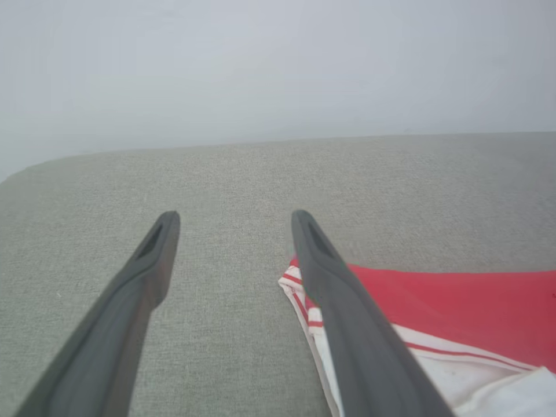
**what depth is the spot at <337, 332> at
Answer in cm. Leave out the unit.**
7.0

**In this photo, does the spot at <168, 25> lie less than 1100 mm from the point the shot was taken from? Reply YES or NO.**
YES

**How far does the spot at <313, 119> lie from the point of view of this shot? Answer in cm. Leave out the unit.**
62.6

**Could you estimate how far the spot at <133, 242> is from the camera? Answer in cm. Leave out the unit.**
27.2

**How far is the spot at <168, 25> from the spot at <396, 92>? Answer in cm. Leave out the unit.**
47.5

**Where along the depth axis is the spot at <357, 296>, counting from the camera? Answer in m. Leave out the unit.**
0.071

